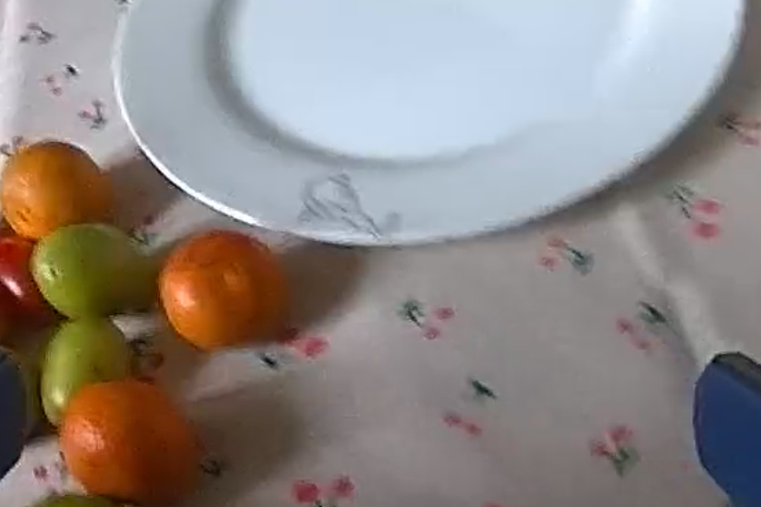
If a printed copy of the photo were rotated by 180 degrees twice, where would the orange at (124, 441) be, left or right? -> left
Picture a shutter sliding up over the image from the bottom. Which gets covered first: the fruit at (224, 291) or the orange at (124, 441)? -> the orange
Moving your eyes upward from the bottom of the picture, which do you hit first: the orange at (124, 441) or the fruit at (224, 291)? -> the orange
Measuring x from the photo's centre, increasing to the left, is the orange at (124, 441)'s horizontal error positive or negative? -> positive
